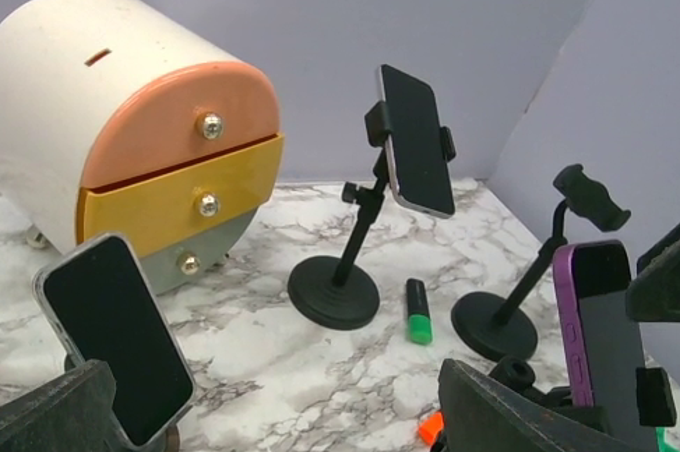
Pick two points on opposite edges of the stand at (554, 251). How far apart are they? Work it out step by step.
Real size ≈ 22.5 cm
Opposite edges: (476, 351), (604, 189)
Size in the image = sqrt((604 - 476)^2 + (351 - 189)^2) = 206 px
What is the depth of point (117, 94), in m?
0.396
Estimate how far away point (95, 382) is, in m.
0.137
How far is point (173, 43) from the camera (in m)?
0.442
